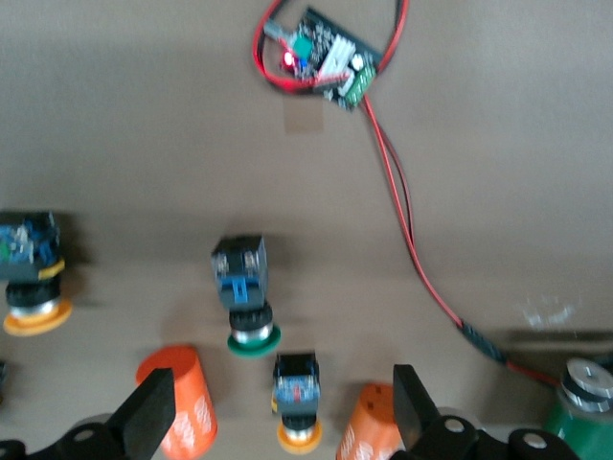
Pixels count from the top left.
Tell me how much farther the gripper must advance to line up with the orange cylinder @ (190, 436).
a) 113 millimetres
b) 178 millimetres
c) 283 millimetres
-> a
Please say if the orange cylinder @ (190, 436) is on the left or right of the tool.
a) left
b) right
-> a
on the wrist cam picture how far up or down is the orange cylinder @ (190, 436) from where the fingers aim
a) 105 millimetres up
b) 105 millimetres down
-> b
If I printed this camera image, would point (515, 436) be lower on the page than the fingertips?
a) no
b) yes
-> b
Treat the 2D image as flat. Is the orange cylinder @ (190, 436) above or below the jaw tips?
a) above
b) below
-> b
